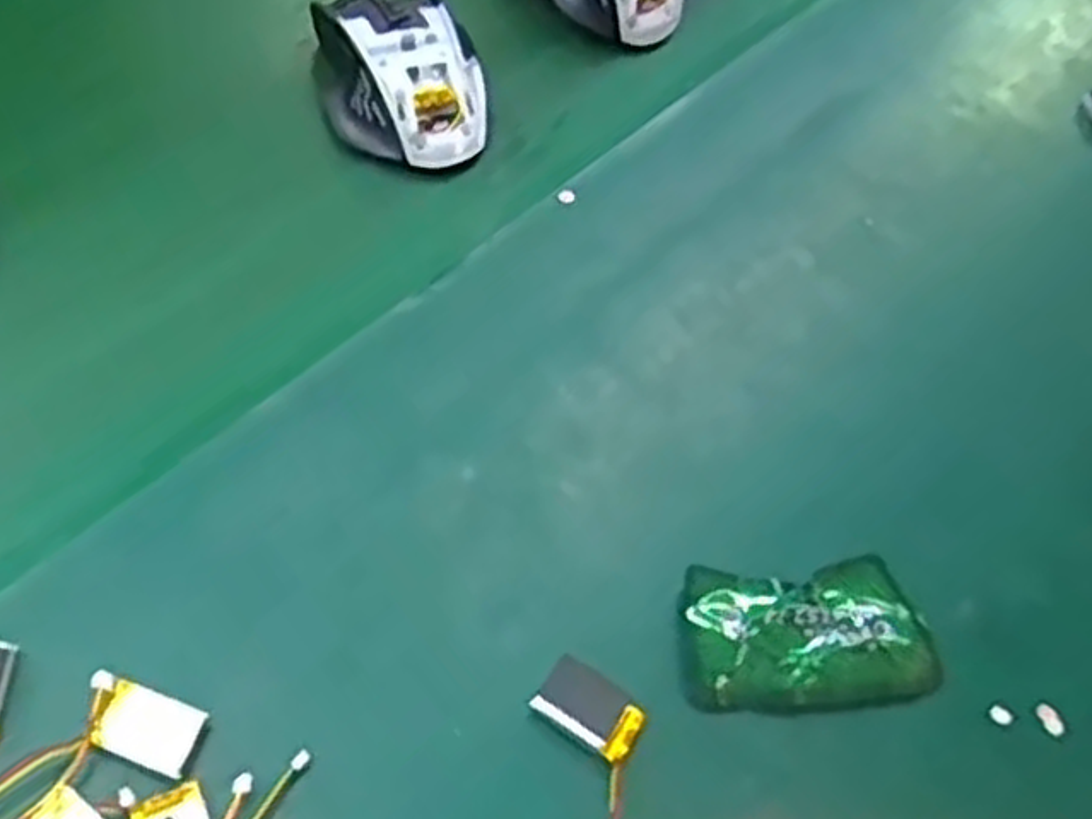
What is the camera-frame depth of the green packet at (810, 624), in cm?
39.4
